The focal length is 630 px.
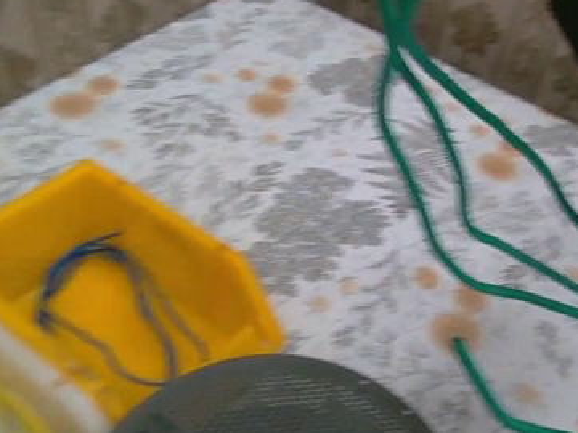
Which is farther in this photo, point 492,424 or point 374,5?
point 374,5

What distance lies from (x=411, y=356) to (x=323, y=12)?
0.497 meters

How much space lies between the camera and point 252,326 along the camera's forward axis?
0.404 meters

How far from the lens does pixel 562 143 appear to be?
647 millimetres

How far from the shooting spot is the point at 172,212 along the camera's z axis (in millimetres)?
418

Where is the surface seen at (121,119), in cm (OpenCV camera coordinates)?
(-15.3, -8.9, 60.2)

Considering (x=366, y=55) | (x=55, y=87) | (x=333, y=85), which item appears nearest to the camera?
(x=55, y=87)

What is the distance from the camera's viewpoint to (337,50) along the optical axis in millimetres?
729

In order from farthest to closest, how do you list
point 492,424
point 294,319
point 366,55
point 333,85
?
point 366,55
point 333,85
point 294,319
point 492,424

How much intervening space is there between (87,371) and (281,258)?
0.199 m

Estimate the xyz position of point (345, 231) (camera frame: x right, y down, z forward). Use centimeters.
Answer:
(4.9, 1.3, 52.8)

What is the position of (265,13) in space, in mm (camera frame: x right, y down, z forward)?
(-26, -244, 769)

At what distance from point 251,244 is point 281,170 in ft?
0.312

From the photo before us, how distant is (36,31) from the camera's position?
0.592 metres

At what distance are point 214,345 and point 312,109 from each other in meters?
0.300

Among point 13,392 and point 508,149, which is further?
point 508,149

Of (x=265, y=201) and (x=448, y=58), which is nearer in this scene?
(x=265, y=201)

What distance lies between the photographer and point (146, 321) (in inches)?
17.32

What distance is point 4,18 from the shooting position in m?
0.561

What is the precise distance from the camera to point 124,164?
560mm

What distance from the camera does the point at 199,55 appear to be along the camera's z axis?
692mm

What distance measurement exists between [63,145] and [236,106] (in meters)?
0.164

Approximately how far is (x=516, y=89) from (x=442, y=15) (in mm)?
132
